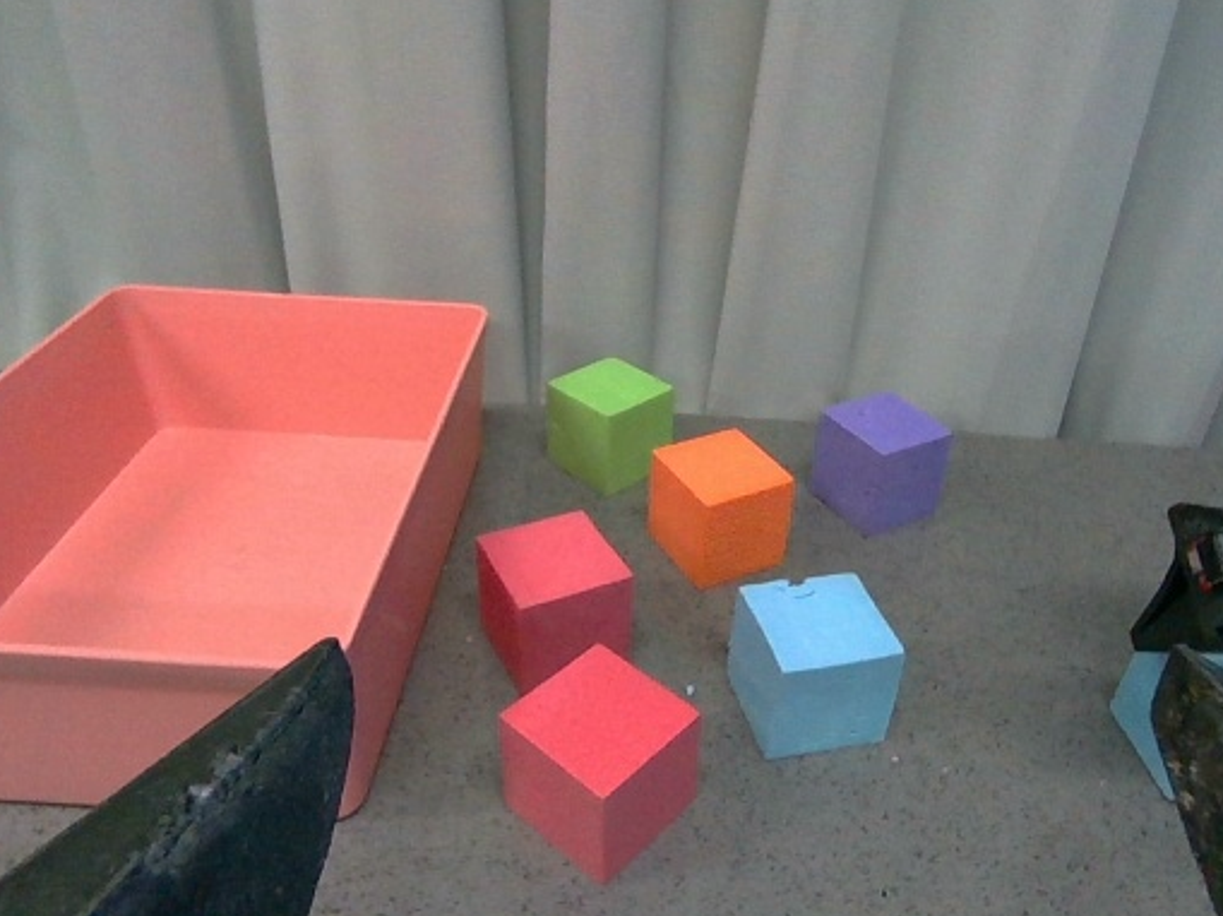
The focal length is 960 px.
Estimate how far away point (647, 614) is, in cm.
53.1
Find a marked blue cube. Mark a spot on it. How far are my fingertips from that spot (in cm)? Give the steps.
Where the fingertips would meet: at (754, 676), depth ~ 10.2 cm
Marked blue cube: at (815, 657), depth ~ 42.1 cm
Forward = object depth - fingertip depth = 42.1 - 10.2 = 31.9 cm
Right of the fingertips ~ 5.9 cm
Down from the fingertips ~ 5.0 cm
Distance = sqrt(forward**2 + right**2 + down**2) = sqrt(31.9**2 + 5.9**2 + 5.0**2) = 32.8 cm
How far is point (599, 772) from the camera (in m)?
0.363
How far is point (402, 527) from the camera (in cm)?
43.0
